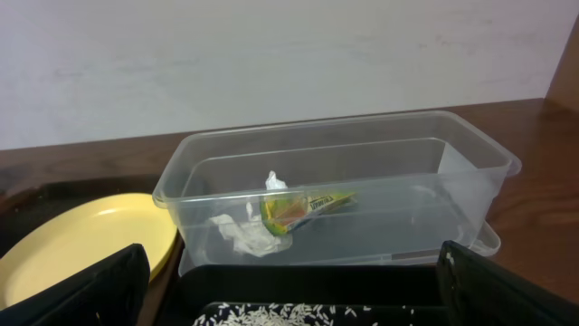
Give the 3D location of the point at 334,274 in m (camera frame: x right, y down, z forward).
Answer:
(0.040, 0.097, 0.250)

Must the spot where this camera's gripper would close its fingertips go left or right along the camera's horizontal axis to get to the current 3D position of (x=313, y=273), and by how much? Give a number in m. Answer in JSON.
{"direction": "right", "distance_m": 0.023}

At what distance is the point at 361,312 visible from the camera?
9.94 inches

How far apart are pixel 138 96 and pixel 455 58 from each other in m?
0.63

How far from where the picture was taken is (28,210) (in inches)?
16.84

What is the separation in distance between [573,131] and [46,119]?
988mm

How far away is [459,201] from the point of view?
0.880 feet

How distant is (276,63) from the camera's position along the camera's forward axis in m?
0.56

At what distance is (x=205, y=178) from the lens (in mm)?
349

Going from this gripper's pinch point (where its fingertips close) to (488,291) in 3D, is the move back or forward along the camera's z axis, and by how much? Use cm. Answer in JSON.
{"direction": "back", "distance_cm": 2.6}

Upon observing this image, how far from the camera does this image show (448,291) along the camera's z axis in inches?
3.43

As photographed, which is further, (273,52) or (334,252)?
(273,52)

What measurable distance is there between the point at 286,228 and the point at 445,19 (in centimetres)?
50.7

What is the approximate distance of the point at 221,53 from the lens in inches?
21.71

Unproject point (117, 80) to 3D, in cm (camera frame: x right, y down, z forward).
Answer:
(-33.1, -15.9, 56.9)

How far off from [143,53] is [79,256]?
37.7cm

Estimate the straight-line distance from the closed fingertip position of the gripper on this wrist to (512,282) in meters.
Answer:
0.06

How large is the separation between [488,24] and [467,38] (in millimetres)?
40

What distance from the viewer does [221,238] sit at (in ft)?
0.92

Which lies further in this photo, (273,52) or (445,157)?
(273,52)

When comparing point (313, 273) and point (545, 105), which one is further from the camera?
point (545, 105)

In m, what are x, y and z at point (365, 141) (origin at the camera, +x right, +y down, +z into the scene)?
(0.098, -0.025, 0.366)

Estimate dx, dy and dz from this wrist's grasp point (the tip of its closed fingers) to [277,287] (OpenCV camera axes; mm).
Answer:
(-8, 78, 167)

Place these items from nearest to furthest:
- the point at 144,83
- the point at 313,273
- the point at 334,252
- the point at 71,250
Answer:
the point at 313,273, the point at 334,252, the point at 71,250, the point at 144,83

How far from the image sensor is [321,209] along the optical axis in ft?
0.86

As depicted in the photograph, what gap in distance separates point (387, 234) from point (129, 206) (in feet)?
1.09

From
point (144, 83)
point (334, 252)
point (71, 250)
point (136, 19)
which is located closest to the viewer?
point (334, 252)
